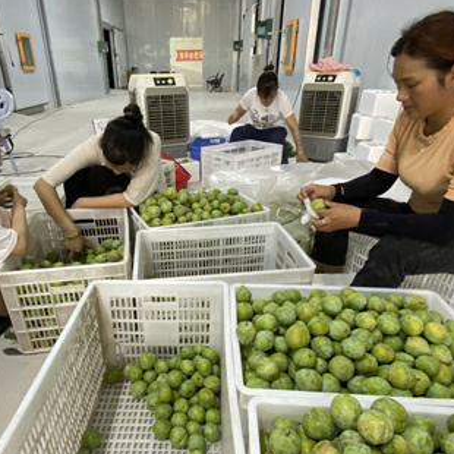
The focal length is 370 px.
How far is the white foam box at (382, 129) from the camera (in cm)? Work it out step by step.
Opposite edges: (382, 118), (382, 144)
True span ≈ 28.5 cm
Apparent span = 144 − 118 = 26 px
Distance from the camera = focal length × true span ÷ apparent span = 370 × 28.5 ÷ 26 = 405.6 cm
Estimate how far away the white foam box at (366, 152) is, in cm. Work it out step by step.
Opposite edges: (356, 146), (380, 156)
True span ≈ 29.0 cm
Apparent span = √((380 − 356)² + (156 − 146)²) = 26 px
Distance from the camera = focal length × true span ÷ apparent span = 370 × 29.0 ÷ 26 = 412.7 cm
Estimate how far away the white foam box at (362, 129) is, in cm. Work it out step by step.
Opposite edges: (355, 113), (355, 143)
True span ≈ 35.5 cm
Apparent span = 143 − 113 = 30 px
Distance from the camera = focal length × true span ÷ apparent span = 370 × 35.5 ÷ 30 = 437.8 cm
